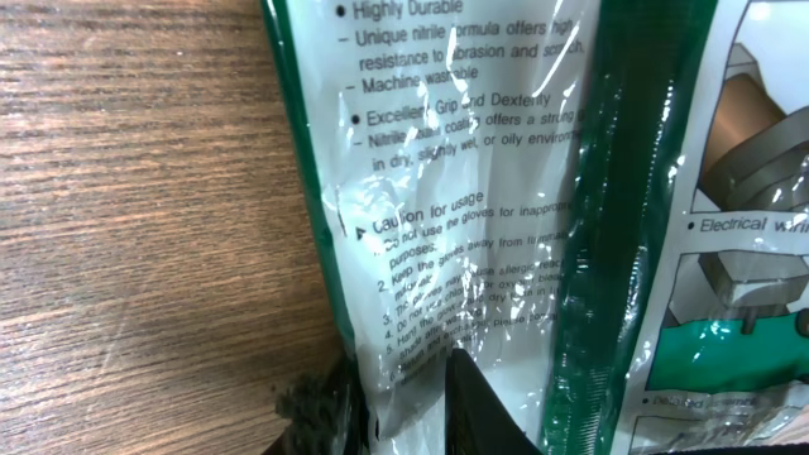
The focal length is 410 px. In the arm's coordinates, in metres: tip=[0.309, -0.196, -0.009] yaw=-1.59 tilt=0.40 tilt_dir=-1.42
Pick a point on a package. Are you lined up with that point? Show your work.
Package: at (680, 355)
Spot straight below the gripper: (401, 373)
Error right in the image: about 0.081 m
Error up in the image: about -0.010 m (as if seen from straight overhead; perspective puts the point's pixel above the landing spot)
Image right, in the arm's axes = (cos(yaw), sin(yaw)) = (cos(-1.59), sin(-1.59)) = (-0.019, -1.000)
Image up, in the arm's axes = (-sin(yaw), cos(yaw)) = (1.000, -0.019)
Move = error right * image right + error up * image up = 0.081 * (-0.019, -1.000) + (-0.010) * (1.000, -0.019) = (-0.012, -0.081) m
Goal = tip + move = (0.309, -0.196) + (-0.012, -0.081) = (0.297, -0.277) m
Length of the move = sqrt((-0.012)^2 + (-0.081)^2) = 0.082 m
Lined up (within 0.02 m)? 0.082 >= 0.02, so no
